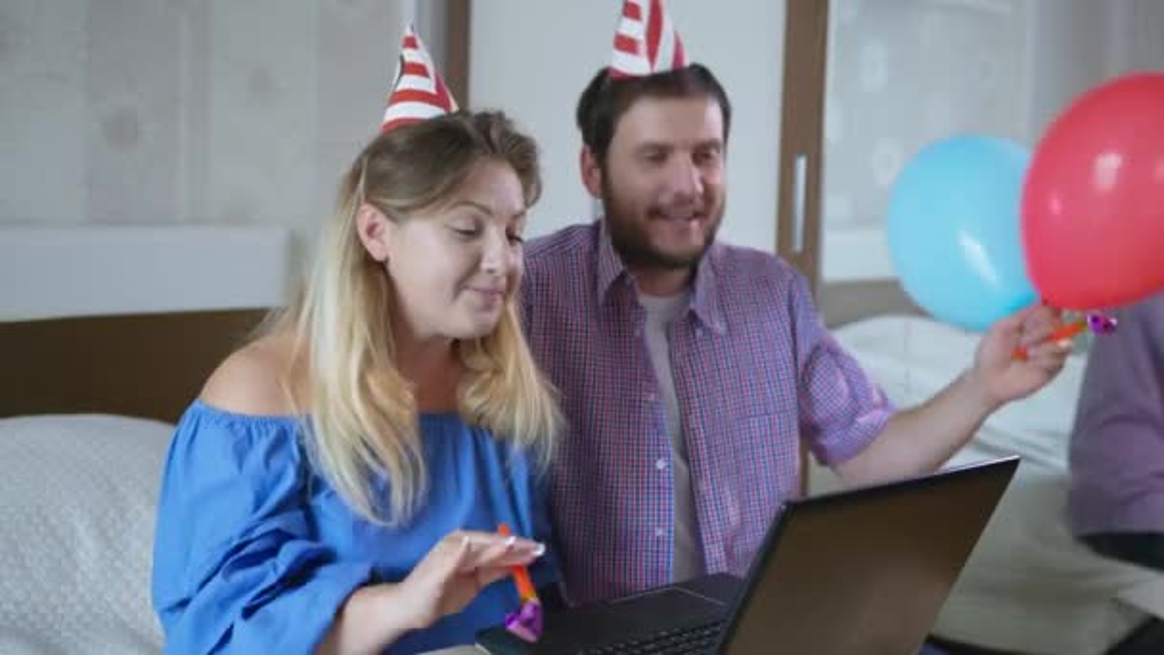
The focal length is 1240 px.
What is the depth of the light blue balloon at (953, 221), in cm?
173.7
